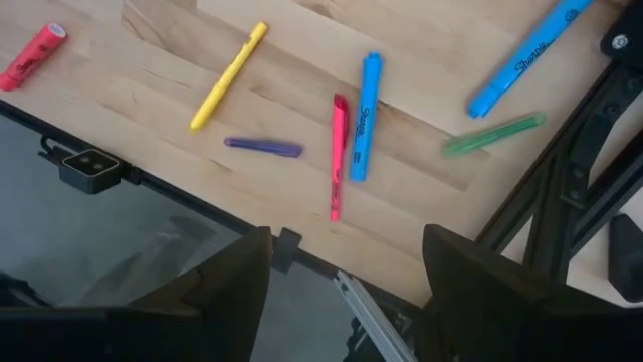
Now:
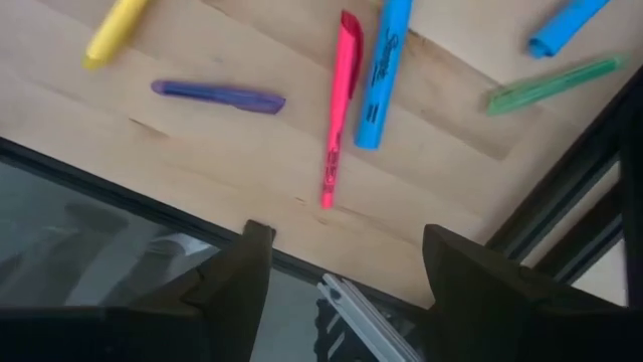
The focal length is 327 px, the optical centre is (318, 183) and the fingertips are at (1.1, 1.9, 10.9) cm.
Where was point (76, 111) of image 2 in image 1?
[183, 156]
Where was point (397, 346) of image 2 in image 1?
[393, 341]
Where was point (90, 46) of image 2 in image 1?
[192, 120]
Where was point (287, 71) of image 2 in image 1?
[304, 131]
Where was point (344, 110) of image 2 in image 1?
[340, 155]
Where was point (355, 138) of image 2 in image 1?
[349, 173]
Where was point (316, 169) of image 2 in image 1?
[326, 194]
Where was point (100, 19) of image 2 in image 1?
[198, 104]
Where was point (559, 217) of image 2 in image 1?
[509, 238]
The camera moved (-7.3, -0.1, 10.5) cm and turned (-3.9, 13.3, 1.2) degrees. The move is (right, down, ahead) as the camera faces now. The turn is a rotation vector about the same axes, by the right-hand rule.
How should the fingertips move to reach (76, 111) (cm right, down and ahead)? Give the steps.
In image 1: (183, 156)
Lens distortion: small
Without the rotation = (183, 156) rotated by (3.9, -13.3, -1.2) degrees = (80, 132)
Shift in y = 132 - 111 = 21 px
Pixels from centre = 132 - 183 = -51 px
Depth = (focal length × move down - pixels from centre × move ahead) / shift = (327 × (-0.1) - (-51) × 10.5) / 21 = (-32.7 - (-535.5)) / 21 = 502.8 / 21 = 23.9 cm
Right of the camera ≈ -17.9 cm
Down from the camera ≈ -5.4 cm
From the fingertips = (right, down, depth) - fingertips = (-17.9, -5.4, 23.9) - (1.1, 1.9, 10.9) = (-19.0, -7.3, 13.0) cm
Between the fingers? no
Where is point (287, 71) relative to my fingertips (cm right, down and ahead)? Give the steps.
In image 1: (304, 131)
Lens distortion: small
Without the rotation = (304, 131) rotated by (3.9, -13.3, -1.2) degrees = (224, 106)
Shift in x = 224 - 287 = -63 px
Pixels from centre = 224 - 318 = -94 px
Depth = (focal length × move right - pixels from centre × move ahead) / shift = (327 × (-7.3) - (-94) × 10.5) / (-63) = (-2387.1 - (-987)) / (-63) = -1400.1 / (-63) = 22.2 cm
Right of the camera = (x - centre x) × depth / focal length = (287 - 318) × 22.2 / 327 = -2.1 cm
Down from the camera = (y - centre y) × depth / focal length = (71 - 183) × 22.2 / 327 = -7.6 cm
From the fingertips = (right, down, depth) - fingertips = (-2.1, -7.6, 22.2) - (1.1, 1.9, 10.9) = (-3.2, -9.5, 11.3) cm
Between the fingers? no
